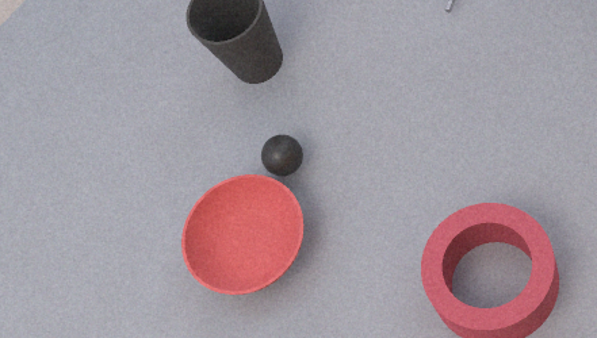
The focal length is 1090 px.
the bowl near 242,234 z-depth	40.6 inches.
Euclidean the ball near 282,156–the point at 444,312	8.8 inches.
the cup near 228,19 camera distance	42.9 inches.
